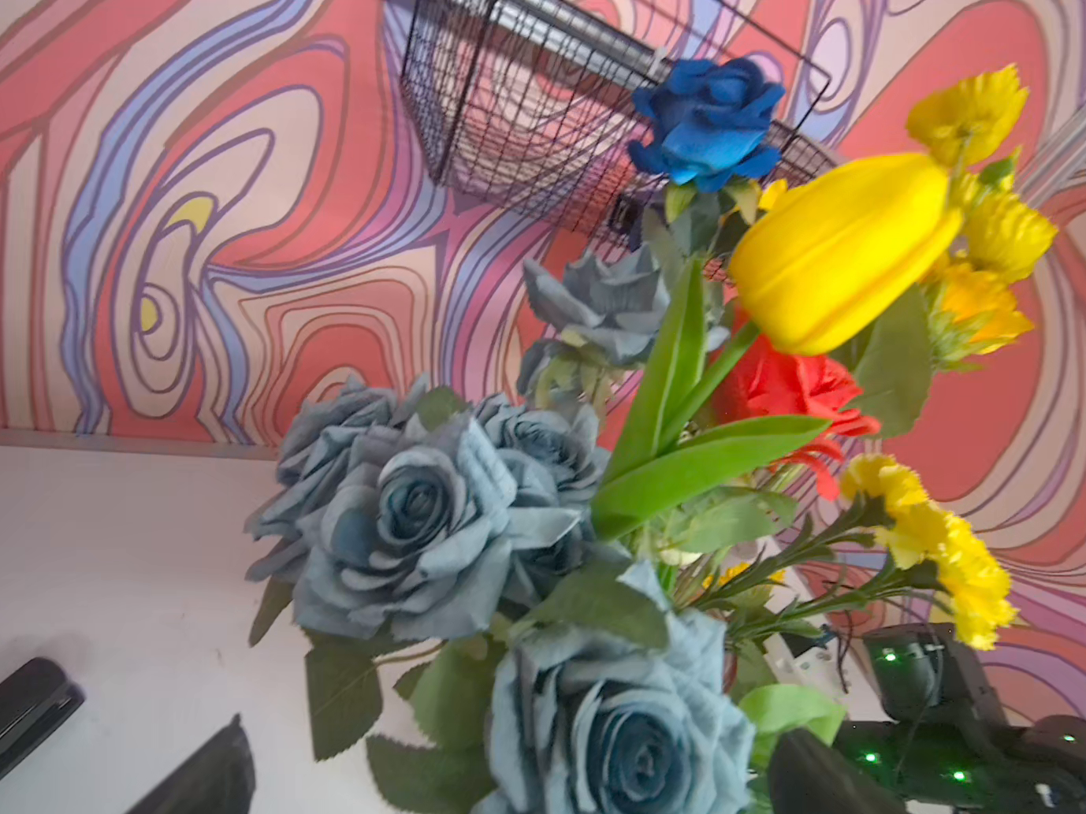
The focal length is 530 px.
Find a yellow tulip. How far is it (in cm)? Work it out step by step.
Pixel: (859, 230)
Opposite edges: (799, 187), (895, 299)
Size in the image = sqrt((895 - 799)**2 + (299 - 187)**2) = 148 px
True size ~ 3.2 cm
Depth = focal length * true size / size in the image = 530 * 3.2 / 148 = 11.5 cm
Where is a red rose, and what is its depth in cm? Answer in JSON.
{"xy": [775, 384], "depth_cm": 21.5}
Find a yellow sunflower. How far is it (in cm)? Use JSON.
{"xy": [964, 118], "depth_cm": 33.7}
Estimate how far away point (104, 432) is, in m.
0.547
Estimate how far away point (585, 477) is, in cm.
24.2
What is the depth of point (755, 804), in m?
0.221
